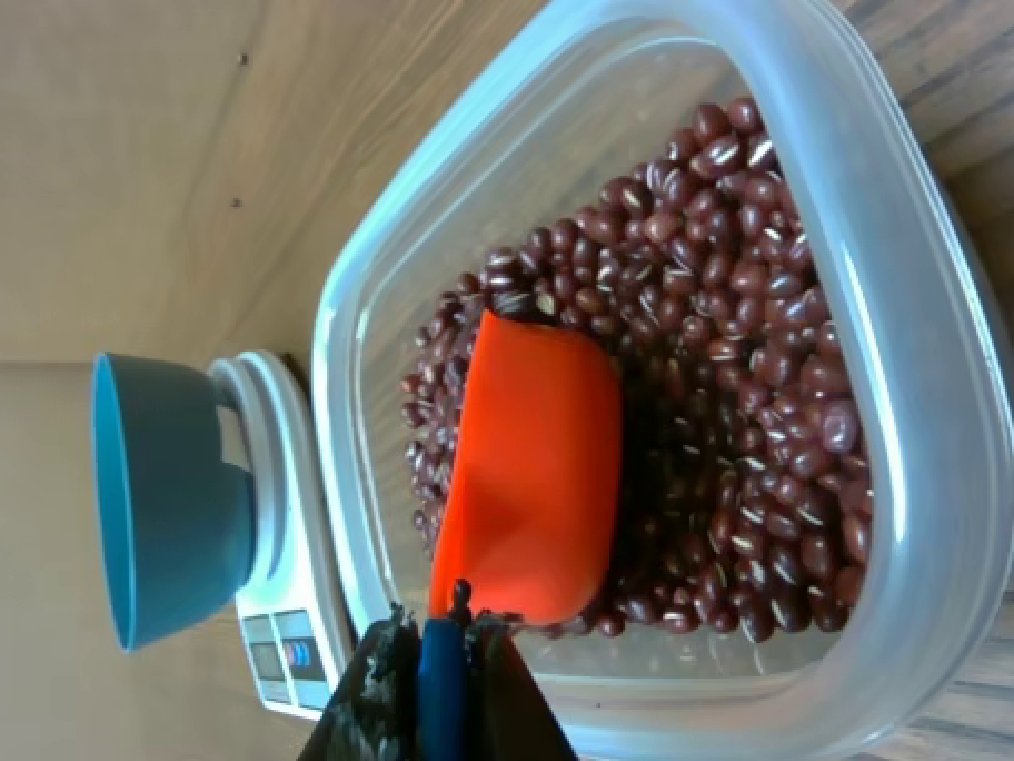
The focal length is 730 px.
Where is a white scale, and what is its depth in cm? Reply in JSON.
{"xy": [296, 630], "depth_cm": 39.5}
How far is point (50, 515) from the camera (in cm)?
106.8
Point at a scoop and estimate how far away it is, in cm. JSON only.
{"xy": [548, 586], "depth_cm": 13.5}
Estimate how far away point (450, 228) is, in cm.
16.6
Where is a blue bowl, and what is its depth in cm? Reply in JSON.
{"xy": [172, 497], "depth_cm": 34.4}
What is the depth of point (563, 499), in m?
0.135
